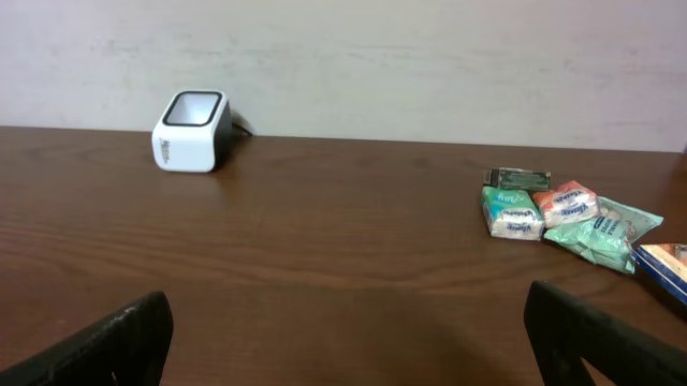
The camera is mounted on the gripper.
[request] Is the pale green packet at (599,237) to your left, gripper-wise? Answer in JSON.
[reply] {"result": false}
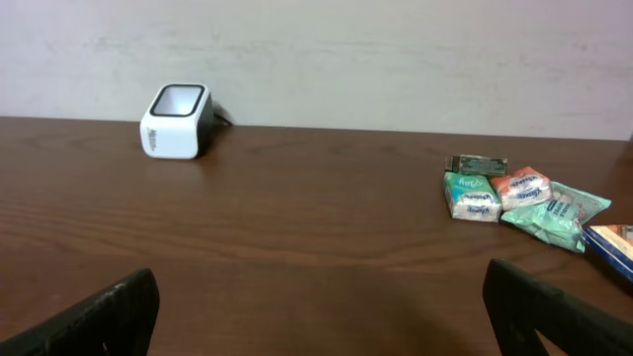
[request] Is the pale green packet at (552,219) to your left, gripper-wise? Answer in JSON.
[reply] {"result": false}
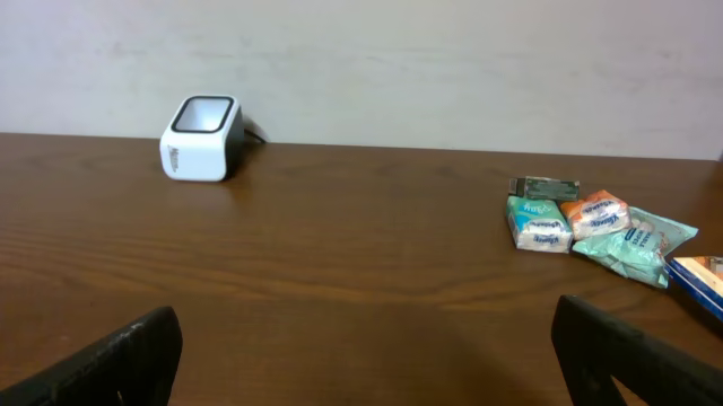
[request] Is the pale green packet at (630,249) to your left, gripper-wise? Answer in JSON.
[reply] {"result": false}
